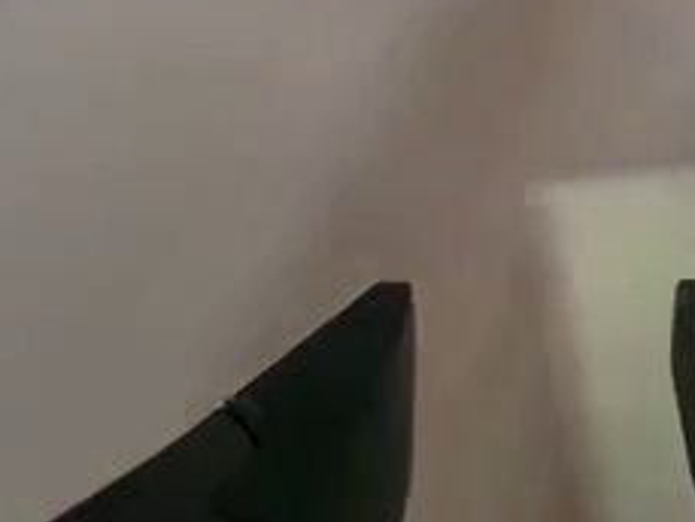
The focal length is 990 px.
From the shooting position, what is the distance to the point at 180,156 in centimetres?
14.6

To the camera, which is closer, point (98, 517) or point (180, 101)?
point (98, 517)

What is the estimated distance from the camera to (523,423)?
13.2 cm

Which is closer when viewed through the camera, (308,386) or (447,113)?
(308,386)

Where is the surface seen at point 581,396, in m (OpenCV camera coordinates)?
(0.031, 0.018, 0.131)

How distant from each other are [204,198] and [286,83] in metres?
0.02

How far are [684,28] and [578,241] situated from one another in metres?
0.04

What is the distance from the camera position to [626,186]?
137 mm

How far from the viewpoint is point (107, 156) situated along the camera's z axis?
14.7 cm

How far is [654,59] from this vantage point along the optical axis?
0.474 feet

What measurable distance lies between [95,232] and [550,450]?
0.229ft

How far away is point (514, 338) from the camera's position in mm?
135

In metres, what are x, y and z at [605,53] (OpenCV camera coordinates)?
(0.039, -0.032, 0.145)

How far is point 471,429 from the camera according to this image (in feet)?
0.43

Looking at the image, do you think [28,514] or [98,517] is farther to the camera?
[28,514]

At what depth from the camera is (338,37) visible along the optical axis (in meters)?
0.15

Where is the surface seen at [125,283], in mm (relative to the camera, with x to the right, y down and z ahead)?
(-30, 3, 142)

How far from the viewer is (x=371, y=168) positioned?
0.14 metres

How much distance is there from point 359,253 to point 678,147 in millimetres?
49

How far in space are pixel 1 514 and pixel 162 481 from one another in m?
0.08
